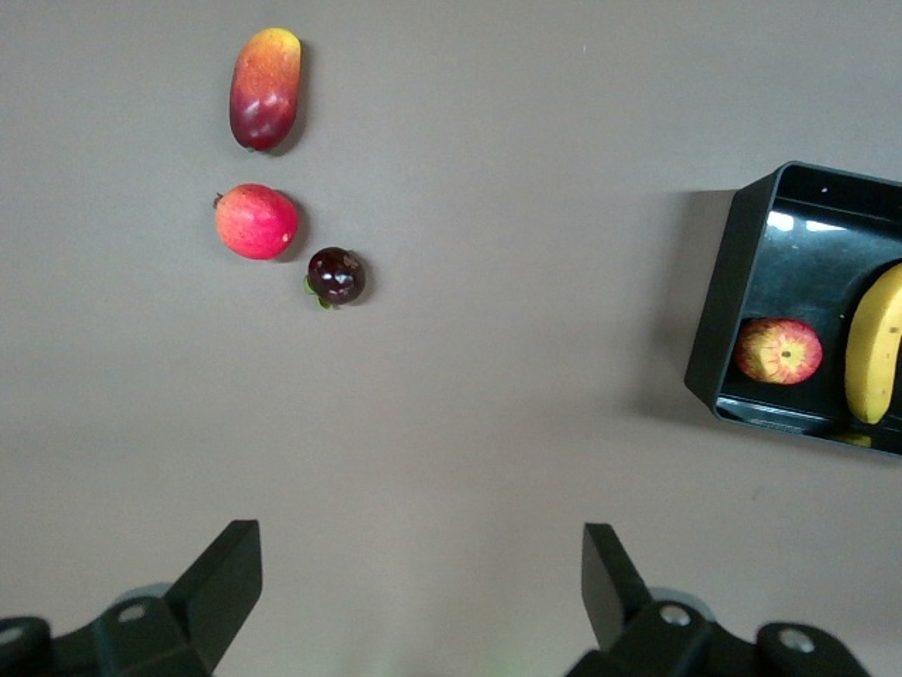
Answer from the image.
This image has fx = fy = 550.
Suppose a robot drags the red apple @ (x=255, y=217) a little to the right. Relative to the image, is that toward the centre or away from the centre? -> toward the centre
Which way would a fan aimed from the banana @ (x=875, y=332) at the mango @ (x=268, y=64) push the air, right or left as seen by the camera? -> left
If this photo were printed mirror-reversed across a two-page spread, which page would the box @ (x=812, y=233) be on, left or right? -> left
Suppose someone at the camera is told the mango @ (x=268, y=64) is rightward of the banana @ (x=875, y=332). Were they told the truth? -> no
